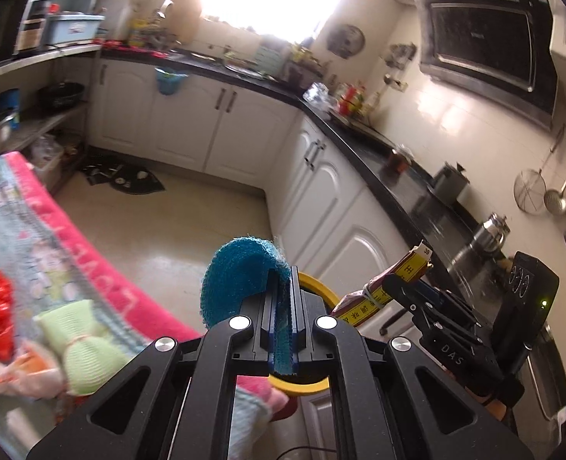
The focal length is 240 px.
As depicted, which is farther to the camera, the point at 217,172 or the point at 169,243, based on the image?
the point at 217,172

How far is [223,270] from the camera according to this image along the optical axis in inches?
4.74

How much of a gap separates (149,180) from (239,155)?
1.932 ft

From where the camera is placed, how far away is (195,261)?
3.465 ft

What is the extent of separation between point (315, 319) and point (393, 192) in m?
0.521

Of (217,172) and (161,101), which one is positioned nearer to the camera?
(161,101)

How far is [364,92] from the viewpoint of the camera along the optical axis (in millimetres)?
1544

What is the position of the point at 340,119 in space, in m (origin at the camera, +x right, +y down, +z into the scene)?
(0.248, -0.466, 0.913)

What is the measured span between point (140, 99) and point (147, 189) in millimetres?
538

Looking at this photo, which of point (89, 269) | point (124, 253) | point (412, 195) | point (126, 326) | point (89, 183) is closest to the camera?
point (126, 326)

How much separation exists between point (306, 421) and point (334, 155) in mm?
941

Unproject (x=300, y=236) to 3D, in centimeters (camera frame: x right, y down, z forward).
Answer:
(7.0, 2.7, 95.7)

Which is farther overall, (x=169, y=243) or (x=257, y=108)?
(x=257, y=108)

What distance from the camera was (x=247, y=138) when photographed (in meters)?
1.316

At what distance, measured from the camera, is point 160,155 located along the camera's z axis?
128.5 centimetres

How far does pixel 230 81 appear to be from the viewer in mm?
1066

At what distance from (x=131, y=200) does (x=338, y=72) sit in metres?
1.707

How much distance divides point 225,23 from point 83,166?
1397mm

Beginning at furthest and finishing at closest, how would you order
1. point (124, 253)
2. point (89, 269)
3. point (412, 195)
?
point (124, 253), point (412, 195), point (89, 269)

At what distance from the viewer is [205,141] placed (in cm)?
128.5

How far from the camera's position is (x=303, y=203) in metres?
1.000

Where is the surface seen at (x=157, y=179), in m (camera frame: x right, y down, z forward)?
(-0.793, -0.312, 1.326)

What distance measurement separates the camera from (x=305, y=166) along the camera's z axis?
105.7cm
